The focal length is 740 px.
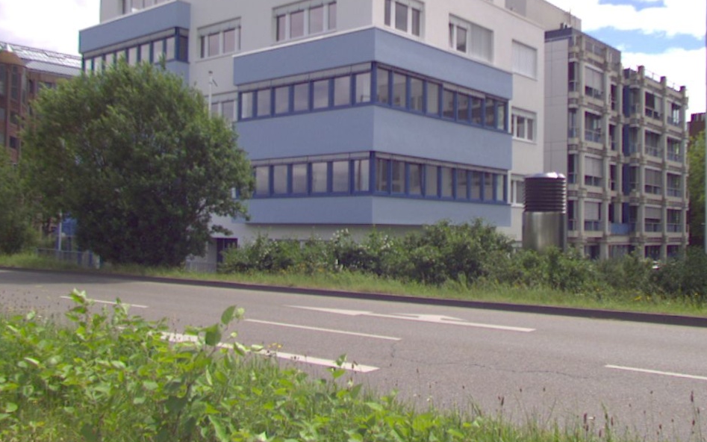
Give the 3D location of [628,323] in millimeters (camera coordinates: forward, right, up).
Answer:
(10711, 3953, -1434)

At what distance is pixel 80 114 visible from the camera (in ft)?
69.7

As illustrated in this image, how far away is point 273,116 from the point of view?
34.8 m

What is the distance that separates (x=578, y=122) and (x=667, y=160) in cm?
2278

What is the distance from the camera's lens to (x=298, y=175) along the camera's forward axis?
39558 millimetres

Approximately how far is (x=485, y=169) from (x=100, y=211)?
21.6m

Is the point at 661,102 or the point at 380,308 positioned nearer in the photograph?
the point at 380,308

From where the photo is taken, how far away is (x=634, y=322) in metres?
10.8

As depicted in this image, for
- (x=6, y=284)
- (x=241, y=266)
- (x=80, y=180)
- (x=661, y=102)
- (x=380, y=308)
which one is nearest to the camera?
(x=380, y=308)

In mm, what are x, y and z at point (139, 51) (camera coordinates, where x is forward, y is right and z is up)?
(42319, -12183, 9416)

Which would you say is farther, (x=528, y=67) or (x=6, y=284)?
(x=528, y=67)

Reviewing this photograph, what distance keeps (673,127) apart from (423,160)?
2009 inches

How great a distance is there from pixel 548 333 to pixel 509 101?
30.6 m

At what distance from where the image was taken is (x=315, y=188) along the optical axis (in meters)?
33.5

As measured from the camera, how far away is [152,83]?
2091cm

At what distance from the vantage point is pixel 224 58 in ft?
125

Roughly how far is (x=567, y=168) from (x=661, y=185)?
19955 millimetres

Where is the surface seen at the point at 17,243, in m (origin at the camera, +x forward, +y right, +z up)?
(28.82, -12.91, -0.82)

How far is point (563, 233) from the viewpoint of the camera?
76.7ft

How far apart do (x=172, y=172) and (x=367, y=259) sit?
22.5 ft

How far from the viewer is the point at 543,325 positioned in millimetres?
10675

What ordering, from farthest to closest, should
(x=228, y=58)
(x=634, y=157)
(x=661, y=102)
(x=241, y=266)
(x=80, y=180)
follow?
(x=661, y=102), (x=634, y=157), (x=228, y=58), (x=241, y=266), (x=80, y=180)
